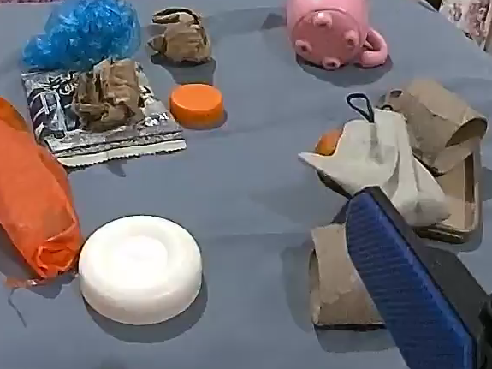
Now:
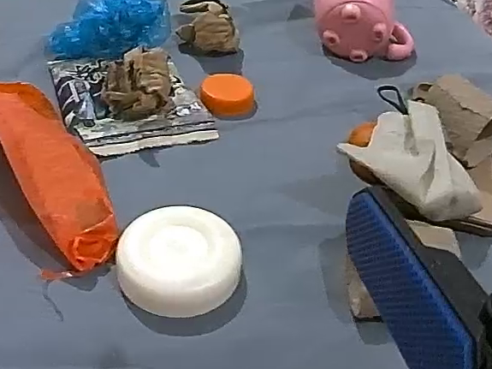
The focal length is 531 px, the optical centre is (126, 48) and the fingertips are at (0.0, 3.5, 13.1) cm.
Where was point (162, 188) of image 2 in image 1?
[127, 198]
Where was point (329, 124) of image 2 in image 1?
[298, 133]
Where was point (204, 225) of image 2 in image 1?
[166, 234]
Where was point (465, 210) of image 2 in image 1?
[432, 217]
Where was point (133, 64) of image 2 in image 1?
[99, 76]
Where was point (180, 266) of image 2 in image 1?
[142, 274]
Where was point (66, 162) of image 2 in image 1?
[32, 172]
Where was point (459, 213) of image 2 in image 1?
[425, 220]
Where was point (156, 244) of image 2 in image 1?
[117, 253]
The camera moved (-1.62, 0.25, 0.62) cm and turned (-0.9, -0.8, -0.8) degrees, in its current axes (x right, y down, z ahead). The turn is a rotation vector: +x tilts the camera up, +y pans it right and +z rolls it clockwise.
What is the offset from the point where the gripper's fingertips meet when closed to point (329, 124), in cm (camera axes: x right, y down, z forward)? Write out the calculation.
In image 1: (298, 133)
Lens distortion: too large to triangulate
Estimated depth ≈ 34.7 cm
Right of the camera ≈ 14.2 cm
Down from the camera ≈ 5.3 cm
From the fingertips = (right, down, depth) − fingertips = (14.2, 5.3, 34.7) − (0.0, 3.5, 13.1) = (14.2, 1.8, 21.6) cm
Would the fingertips close on that exact spot? no
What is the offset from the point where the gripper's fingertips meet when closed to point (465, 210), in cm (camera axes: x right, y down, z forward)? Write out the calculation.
In image 1: (432, 217)
Lens distortion: too large to triangulate
Estimated depth ≈ 23.7 cm
Right of the camera ≈ 18.6 cm
Down from the camera ≈ 8.9 cm
From the fingertips = (right, down, depth) − fingertips = (18.6, 8.9, 23.7) − (0.0, 3.5, 13.1) = (18.6, 5.4, 10.6) cm
Would the fingertips close on that exact spot? no
